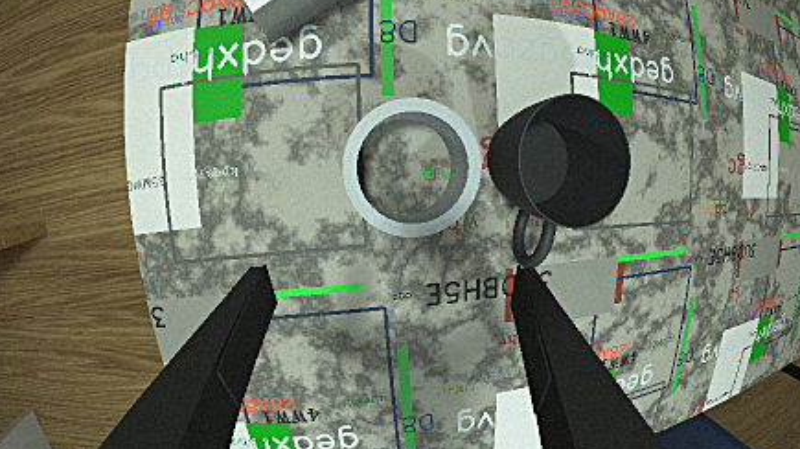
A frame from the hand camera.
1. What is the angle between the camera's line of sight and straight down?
12°
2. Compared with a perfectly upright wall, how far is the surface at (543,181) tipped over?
90°
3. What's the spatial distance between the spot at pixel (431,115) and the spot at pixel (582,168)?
142 mm
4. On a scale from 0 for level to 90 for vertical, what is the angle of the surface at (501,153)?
84°
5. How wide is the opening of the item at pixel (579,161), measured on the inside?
90 mm
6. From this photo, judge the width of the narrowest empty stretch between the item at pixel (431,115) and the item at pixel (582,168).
15 mm
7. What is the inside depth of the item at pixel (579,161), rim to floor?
77 mm
